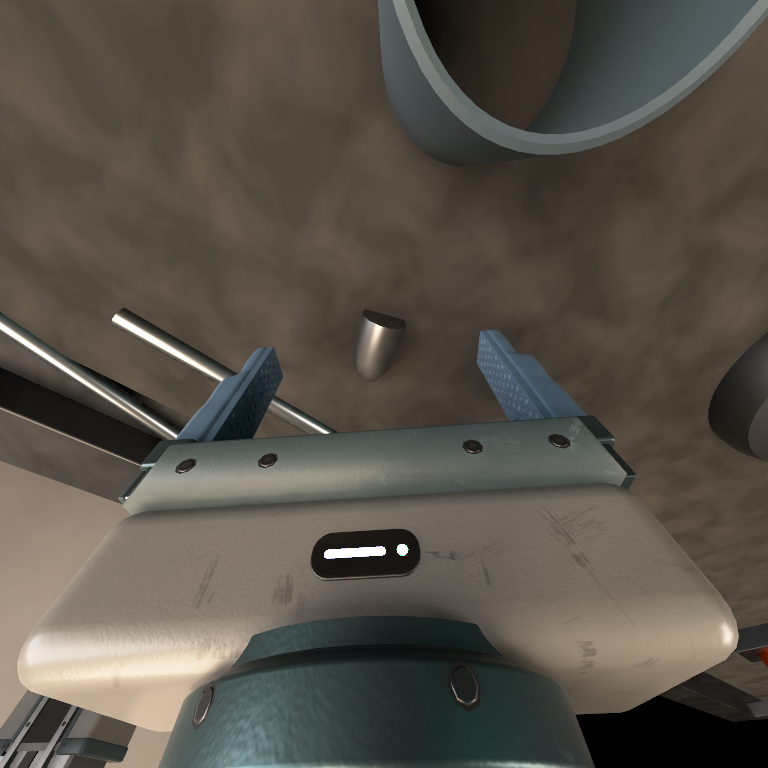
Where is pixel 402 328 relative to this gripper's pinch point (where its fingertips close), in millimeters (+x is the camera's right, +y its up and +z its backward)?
(15, 18, -20)

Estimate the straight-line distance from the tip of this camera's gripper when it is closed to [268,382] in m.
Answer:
0.059

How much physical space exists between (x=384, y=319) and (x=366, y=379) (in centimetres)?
4.3

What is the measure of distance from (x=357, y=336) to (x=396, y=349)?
27mm

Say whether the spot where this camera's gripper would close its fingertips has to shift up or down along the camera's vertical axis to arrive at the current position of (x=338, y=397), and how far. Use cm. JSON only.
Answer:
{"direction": "down", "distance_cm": 2.7}

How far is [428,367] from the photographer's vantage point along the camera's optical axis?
21.7 cm

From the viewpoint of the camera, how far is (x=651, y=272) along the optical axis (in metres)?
0.180

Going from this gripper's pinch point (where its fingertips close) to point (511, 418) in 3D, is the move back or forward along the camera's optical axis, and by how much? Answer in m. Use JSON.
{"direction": "back", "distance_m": 0.040}

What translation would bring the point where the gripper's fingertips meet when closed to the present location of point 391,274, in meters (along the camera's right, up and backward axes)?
(0.008, 0.051, -0.017)

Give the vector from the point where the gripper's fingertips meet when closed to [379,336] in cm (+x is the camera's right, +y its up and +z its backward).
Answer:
(0.1, 1.3, -1.7)

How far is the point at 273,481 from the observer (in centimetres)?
6.7

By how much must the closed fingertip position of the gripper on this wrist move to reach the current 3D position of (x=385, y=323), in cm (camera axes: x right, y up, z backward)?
(0.4, 2.1, -1.9)

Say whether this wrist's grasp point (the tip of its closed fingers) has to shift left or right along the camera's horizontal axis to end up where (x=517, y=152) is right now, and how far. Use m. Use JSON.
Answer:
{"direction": "right", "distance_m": 0.039}

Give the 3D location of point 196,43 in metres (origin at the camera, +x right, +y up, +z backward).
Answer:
(-0.081, 0.147, -0.126)

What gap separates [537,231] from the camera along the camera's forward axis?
0.167 metres

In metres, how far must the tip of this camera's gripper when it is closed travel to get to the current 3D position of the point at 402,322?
0.040

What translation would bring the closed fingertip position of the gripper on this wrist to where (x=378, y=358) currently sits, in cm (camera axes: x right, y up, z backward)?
(0.0, 0.0, -2.5)

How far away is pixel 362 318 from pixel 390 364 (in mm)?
36

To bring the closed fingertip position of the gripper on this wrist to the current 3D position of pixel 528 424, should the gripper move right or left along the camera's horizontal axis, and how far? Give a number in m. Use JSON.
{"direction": "right", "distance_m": 0.041}

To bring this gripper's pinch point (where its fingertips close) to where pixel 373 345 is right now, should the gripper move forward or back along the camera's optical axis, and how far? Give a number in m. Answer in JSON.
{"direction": "forward", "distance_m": 0.020}
